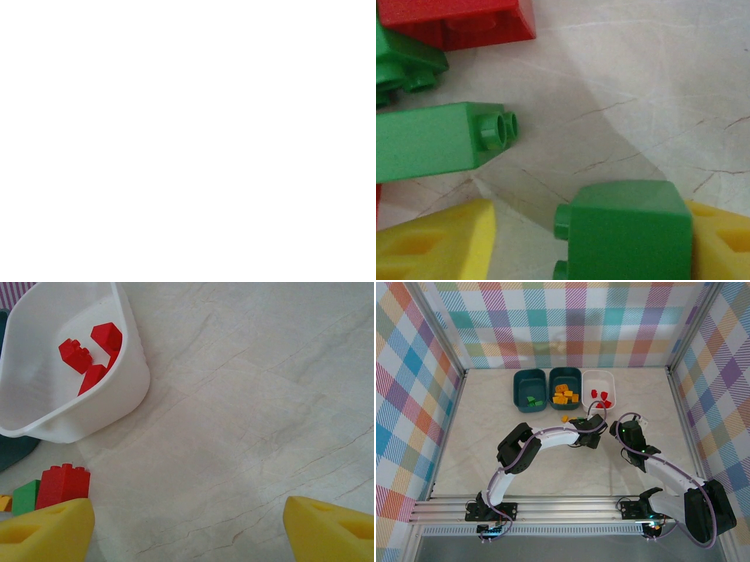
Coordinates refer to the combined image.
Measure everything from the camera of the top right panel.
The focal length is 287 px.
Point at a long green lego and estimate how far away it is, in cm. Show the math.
Location: (420, 145)
Edge pixels: (425, 108), (435, 175)
Apparent size = sqrt((435 - 425)^2 + (175 - 108)^2) = 68 px
Actual size ≈ 1.5 cm
Distance = focal length * actual size / apparent size = 287 * 1.5 / 68 = 6.3 cm
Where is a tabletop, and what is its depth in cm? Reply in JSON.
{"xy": [675, 40], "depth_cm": 9.5}
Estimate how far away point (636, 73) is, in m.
0.10
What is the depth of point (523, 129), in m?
0.10
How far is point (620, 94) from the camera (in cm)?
9.5
